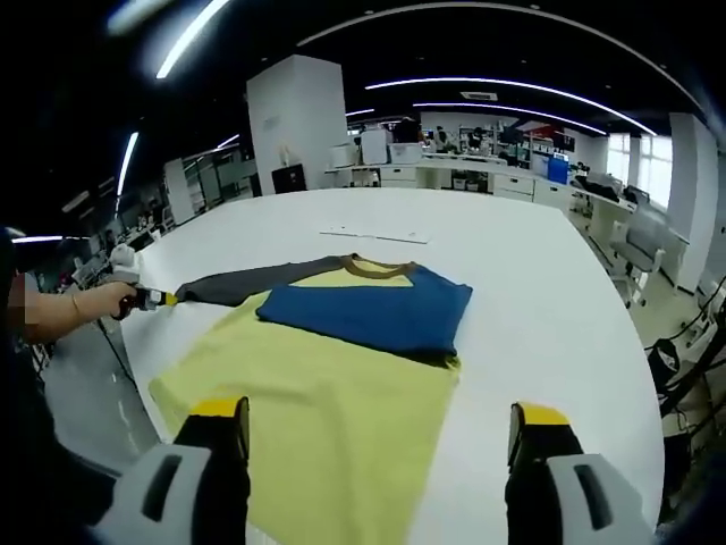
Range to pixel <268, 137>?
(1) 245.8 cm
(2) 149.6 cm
(1) 245.8 cm

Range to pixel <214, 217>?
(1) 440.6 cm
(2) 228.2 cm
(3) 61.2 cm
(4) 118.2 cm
(4) 118.2 cm

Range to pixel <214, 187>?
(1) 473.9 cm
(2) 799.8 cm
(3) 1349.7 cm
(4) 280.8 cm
(1) 473.9 cm

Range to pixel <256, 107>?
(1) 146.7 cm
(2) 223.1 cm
(2) 223.1 cm

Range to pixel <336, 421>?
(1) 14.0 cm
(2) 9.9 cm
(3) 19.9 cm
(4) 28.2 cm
(3) 19.9 cm

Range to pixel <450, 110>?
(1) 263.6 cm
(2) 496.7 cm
(2) 496.7 cm

